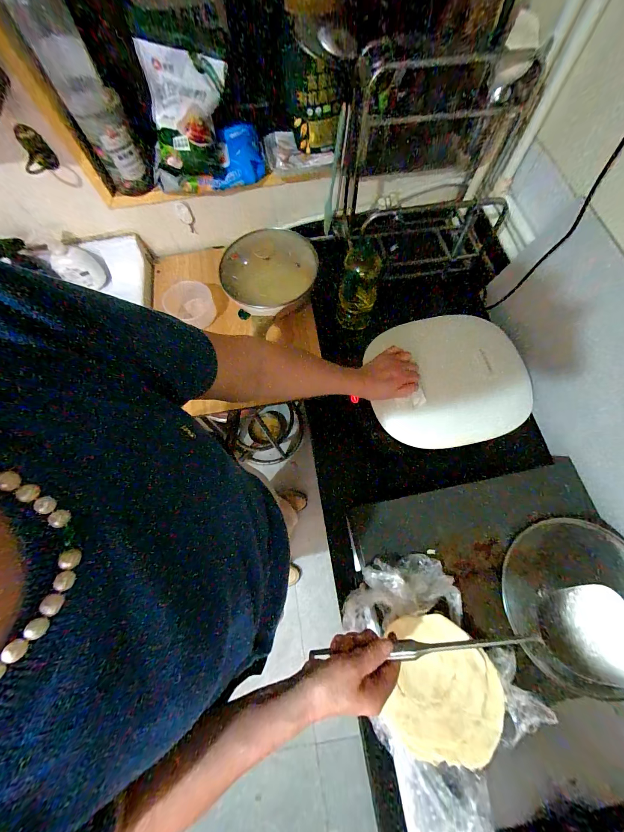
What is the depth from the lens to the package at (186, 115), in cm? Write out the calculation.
Opposite edges: (151, 41), (174, 192)
Physical span across the line of sight ≈ 33.5 cm
Span in pixels = √((174 − 151)² + (192 − 41)²) = 153 px
Focal length ≈ 290 px
Depth = focal length × physical span ÷ span in pixels = 290 × 33.5 ÷ 153 = 63.5 cm
